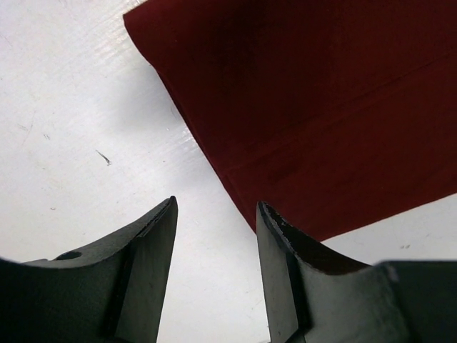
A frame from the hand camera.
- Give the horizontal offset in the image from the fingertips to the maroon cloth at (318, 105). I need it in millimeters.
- 65 mm right
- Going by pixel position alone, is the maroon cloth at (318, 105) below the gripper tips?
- no
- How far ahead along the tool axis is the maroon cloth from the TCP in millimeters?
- approximately 71 mm
